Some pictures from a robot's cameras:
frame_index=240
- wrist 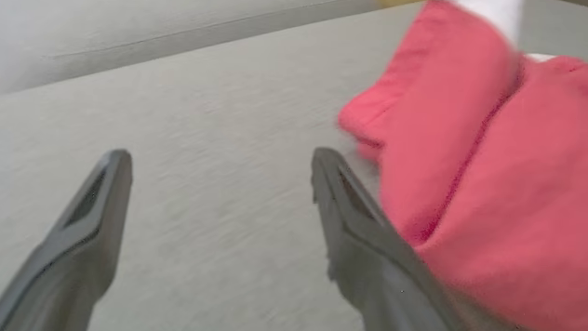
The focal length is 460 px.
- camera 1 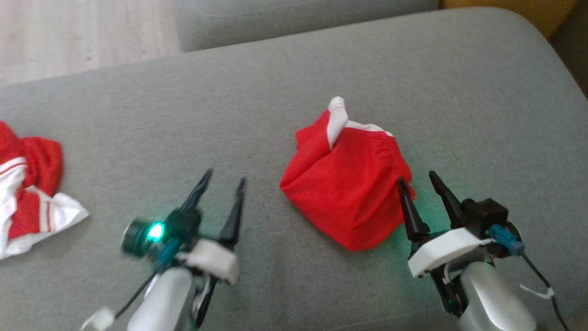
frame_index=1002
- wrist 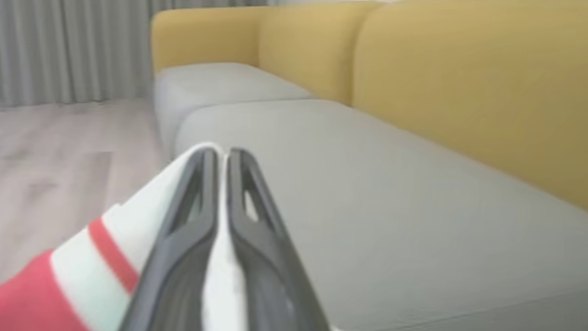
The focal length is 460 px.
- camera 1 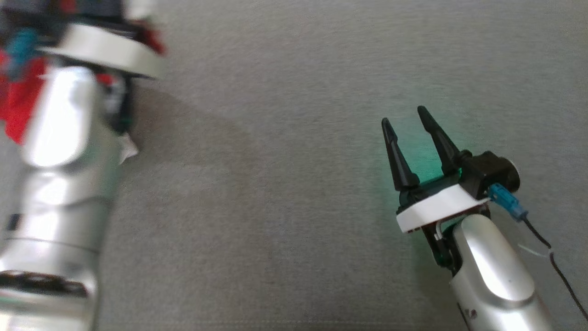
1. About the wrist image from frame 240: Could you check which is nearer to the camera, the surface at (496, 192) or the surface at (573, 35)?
The surface at (496, 192) sits closer.
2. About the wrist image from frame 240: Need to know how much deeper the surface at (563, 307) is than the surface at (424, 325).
The gap is 9 cm.
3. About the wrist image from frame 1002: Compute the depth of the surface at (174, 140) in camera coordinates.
Approximately 149 cm.
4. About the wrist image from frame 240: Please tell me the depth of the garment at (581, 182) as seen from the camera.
Its depth is about 17 cm.
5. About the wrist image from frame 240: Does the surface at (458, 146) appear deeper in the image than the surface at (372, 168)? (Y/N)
N.
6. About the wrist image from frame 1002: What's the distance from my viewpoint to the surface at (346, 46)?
The camera is 162 cm from the surface at (346, 46).
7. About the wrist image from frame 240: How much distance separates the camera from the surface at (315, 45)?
It's 39 cm away.
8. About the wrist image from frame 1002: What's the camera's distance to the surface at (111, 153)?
209 cm, roughly.
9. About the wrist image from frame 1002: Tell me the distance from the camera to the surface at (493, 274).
Maybe 59 cm.
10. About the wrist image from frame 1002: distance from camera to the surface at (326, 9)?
About 181 cm from the camera.
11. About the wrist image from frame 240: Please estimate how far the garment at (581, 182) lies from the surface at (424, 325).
I'd say 12 cm.
